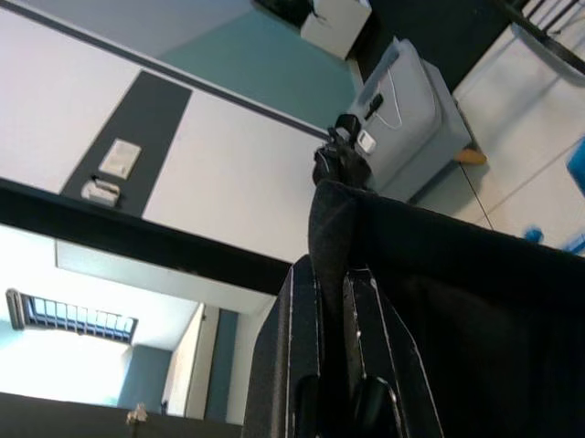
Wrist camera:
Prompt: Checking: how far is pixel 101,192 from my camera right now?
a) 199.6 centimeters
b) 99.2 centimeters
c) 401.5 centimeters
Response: b) 99.2 centimeters

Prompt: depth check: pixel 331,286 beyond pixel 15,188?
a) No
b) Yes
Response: a) No

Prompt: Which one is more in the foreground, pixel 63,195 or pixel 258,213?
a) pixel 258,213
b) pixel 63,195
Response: b) pixel 63,195

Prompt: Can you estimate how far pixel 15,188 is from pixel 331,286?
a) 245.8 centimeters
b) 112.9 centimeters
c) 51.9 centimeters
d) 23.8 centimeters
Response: b) 112.9 centimeters

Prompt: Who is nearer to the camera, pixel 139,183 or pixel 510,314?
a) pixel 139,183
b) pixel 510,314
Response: b) pixel 510,314

